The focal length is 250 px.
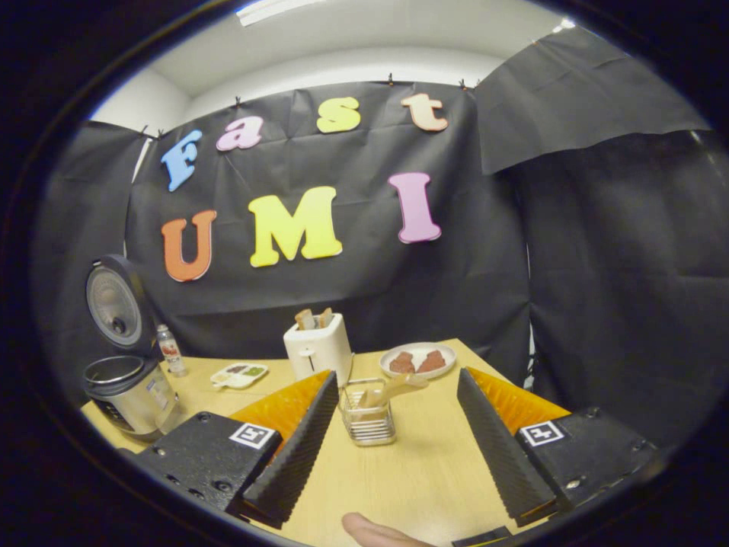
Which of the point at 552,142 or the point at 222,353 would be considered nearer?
the point at 552,142

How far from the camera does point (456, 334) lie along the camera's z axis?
885 millimetres

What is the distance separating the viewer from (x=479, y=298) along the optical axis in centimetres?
87.8

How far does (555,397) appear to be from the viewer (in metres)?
0.65

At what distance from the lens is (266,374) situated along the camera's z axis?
1.981ft

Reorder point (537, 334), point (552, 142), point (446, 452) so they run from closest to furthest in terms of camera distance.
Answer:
point (446, 452) → point (552, 142) → point (537, 334)

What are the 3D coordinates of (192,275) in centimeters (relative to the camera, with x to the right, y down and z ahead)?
(-69.7, 0.4, 80.7)

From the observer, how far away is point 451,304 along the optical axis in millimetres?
882

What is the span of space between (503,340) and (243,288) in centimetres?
106.8

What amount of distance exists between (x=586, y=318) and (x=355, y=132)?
46.66 inches

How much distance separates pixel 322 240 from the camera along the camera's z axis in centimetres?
85.8

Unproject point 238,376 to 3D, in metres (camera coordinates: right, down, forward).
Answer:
(-0.361, 0.318, 0.563)

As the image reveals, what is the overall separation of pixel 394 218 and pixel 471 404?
0.81 metres

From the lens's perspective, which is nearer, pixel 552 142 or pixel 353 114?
pixel 552 142

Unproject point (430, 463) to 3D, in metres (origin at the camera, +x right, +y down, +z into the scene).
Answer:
(0.075, 0.284, 0.220)

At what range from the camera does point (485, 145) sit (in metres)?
0.85

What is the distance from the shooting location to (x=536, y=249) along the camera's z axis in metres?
0.77

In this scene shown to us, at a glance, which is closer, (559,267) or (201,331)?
(559,267)

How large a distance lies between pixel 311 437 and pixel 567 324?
92.0 centimetres

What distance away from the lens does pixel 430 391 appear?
429 millimetres

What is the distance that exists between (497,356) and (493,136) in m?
1.12

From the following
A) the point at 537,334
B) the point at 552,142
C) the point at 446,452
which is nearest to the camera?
the point at 446,452

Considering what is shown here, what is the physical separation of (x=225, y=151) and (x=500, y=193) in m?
1.21
